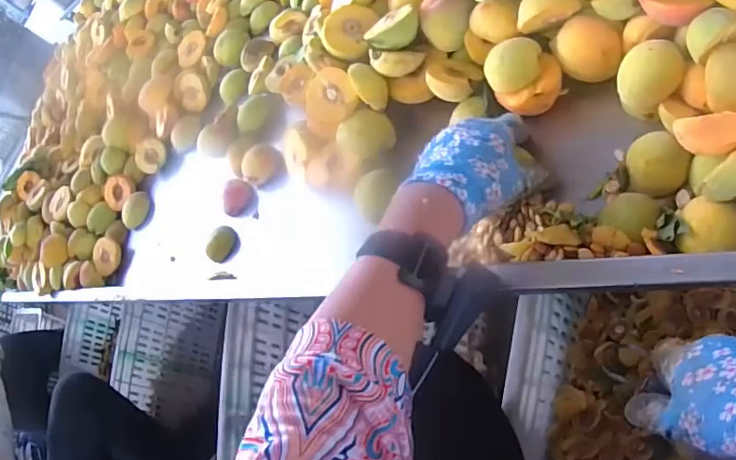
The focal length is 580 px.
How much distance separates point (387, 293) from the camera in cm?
36.1

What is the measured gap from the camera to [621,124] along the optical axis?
0.48 m

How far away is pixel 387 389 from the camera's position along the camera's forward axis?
0.34 metres

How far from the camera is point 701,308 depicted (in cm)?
60.0

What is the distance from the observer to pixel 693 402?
0.28 m

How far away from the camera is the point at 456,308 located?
0.41 meters

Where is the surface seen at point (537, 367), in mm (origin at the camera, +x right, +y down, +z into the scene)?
(185, 153, 605)

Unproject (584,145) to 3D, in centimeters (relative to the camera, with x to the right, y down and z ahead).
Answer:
(19.5, -8.0, 49.3)

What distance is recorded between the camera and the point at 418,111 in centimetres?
62.4

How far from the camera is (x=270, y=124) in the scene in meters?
0.82

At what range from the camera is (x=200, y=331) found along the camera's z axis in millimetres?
1315

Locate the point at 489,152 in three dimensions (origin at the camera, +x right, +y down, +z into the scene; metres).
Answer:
(0.092, -0.060, 0.432)
